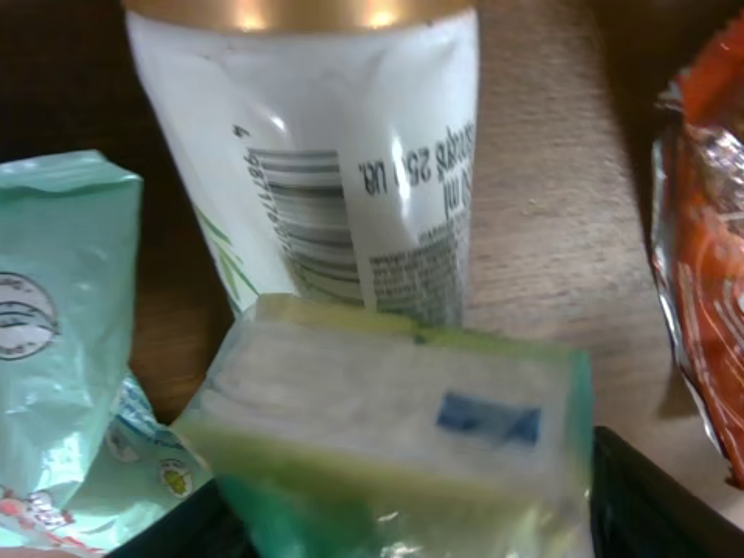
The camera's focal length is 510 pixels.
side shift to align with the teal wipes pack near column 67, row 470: Left: 7cm.
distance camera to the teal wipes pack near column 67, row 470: 9cm.
